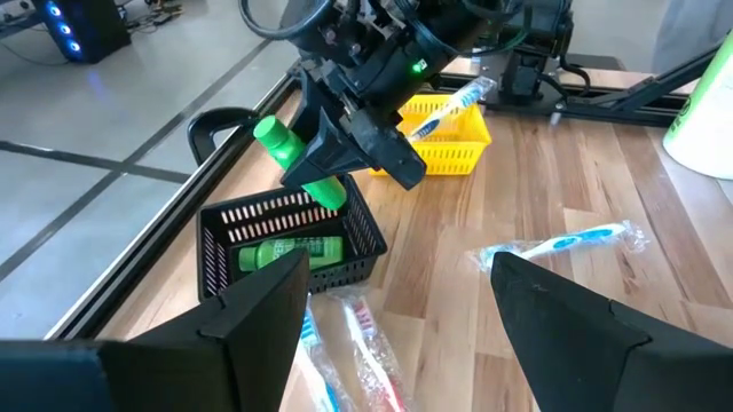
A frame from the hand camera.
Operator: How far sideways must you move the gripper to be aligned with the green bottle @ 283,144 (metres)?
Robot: Approximately 0.078 metres left.
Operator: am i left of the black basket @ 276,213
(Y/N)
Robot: N
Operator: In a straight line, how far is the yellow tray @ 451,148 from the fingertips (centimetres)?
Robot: Approximately 33.8 centimetres.
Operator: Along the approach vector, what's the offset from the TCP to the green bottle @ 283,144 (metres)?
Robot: Something like 0.196 metres.
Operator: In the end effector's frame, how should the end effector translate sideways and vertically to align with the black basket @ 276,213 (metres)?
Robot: It's 0.107 metres left and 0.079 metres down.
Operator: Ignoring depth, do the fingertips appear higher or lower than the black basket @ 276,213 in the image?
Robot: The fingertips are lower in the image.
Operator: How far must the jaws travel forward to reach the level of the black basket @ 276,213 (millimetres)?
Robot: The black basket @ 276,213: 263 millimetres.
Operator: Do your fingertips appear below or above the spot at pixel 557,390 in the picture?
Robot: In the picture, the fingertips are above the spot at pixel 557,390.
